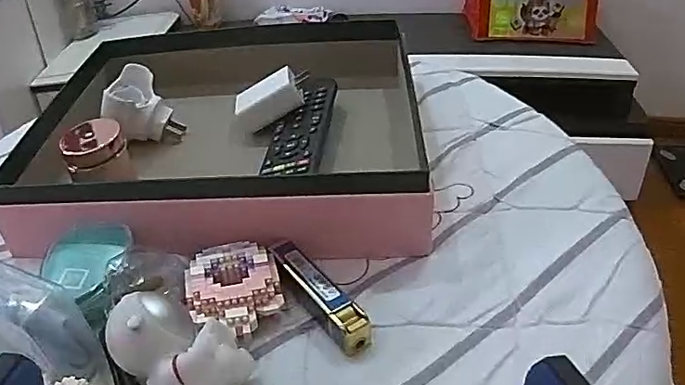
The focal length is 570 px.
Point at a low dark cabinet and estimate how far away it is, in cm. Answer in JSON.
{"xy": [531, 47], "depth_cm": 125.1}
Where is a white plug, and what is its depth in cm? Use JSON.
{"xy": [135, 97], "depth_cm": 45.5}
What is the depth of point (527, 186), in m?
0.364
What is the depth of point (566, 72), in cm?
115.2
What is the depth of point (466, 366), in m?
0.261
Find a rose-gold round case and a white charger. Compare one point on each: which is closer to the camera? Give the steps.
Rose-gold round case: at (94, 147), depth ≈ 36.7 cm
White charger: at (267, 100), depth ≈ 43.2 cm
Comparison: 36.7 < 43.2
Answer: rose-gold round case
